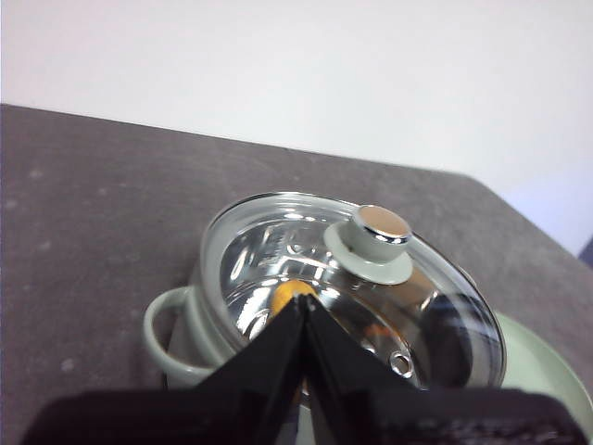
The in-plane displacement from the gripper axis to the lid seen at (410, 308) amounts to 10.0 cm right and 14.0 cm down.
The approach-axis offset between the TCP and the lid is 22.6 cm.
